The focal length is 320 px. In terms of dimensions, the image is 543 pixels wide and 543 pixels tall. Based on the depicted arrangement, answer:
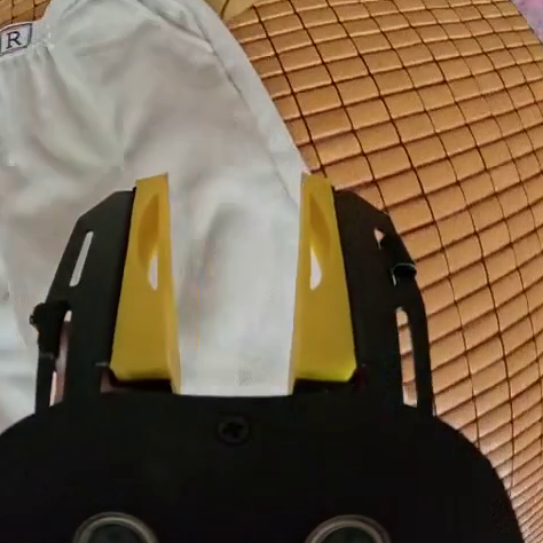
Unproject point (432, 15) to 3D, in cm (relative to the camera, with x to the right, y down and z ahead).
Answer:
(18.2, -25.0, 24.0)

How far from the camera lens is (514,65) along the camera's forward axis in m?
0.244

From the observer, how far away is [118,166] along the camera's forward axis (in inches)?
8.94

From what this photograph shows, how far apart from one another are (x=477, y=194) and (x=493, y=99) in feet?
0.344

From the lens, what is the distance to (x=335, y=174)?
0.236 m

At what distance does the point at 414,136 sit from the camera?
0.238m

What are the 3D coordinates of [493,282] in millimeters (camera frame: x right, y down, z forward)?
(187, 20, 243)

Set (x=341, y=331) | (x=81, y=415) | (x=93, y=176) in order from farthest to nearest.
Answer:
1. (x=93, y=176)
2. (x=341, y=331)
3. (x=81, y=415)

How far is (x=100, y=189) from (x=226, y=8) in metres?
0.212

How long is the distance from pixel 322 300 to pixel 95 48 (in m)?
0.315

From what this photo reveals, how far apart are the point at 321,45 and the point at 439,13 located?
0.155 m

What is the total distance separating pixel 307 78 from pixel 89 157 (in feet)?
0.657

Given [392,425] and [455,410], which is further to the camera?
[455,410]

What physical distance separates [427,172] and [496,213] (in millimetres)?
77

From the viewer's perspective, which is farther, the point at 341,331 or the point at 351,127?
the point at 351,127

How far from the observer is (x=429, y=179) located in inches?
9.40

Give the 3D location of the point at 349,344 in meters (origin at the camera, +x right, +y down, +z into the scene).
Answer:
(0.018, 0.017, 0.074)

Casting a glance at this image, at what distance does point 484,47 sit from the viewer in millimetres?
242

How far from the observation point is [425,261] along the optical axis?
9.45 inches

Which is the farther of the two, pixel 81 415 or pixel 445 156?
pixel 445 156

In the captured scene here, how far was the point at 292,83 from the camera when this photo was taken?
235 millimetres

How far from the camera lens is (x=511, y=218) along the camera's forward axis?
0.798ft

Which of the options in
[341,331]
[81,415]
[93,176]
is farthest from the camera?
[93,176]
